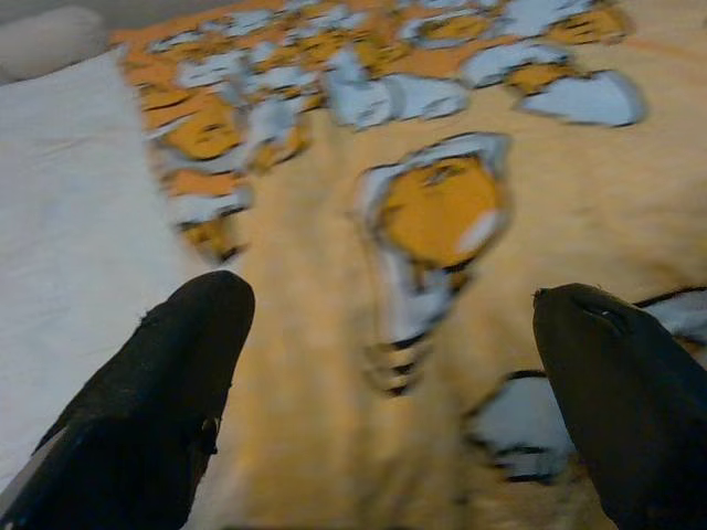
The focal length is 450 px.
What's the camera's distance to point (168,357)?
Approx. 6.7 centimeters.
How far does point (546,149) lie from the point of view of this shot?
Approx. 43.5 centimeters.
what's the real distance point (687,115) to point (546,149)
Approx. 14.7 centimeters.
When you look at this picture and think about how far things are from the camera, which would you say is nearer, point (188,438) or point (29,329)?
Point (188,438).
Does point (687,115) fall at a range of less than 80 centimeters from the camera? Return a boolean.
True
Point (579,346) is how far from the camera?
Approx. 8.3 centimeters.
